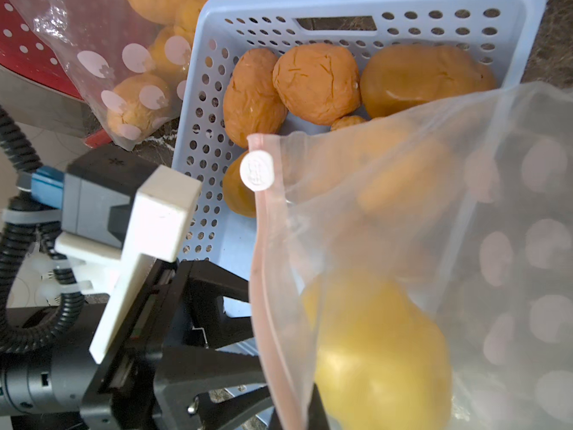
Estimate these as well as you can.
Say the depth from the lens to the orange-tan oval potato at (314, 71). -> Estimated at 22.4cm.
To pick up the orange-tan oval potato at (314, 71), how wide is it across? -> About 6.7cm, judging by the image.
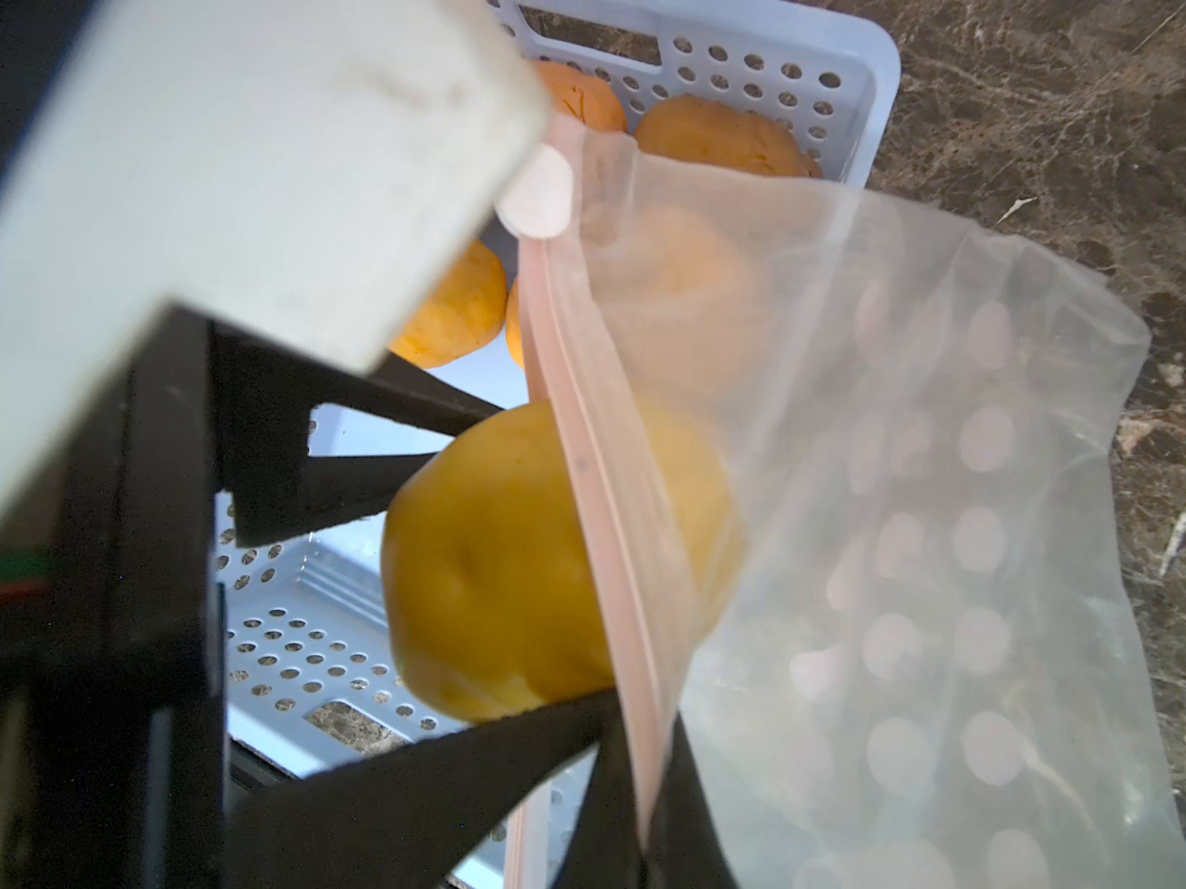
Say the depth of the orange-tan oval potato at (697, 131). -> Estimated at 20.6cm.
